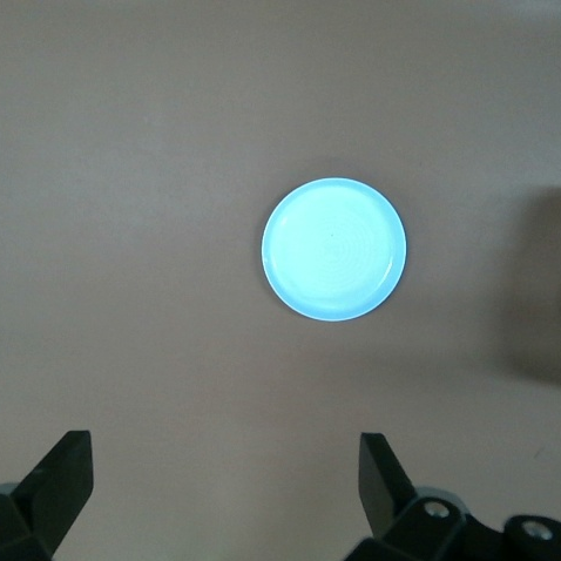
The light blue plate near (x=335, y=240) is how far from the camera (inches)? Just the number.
23.7

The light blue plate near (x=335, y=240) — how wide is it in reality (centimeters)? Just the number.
18.5

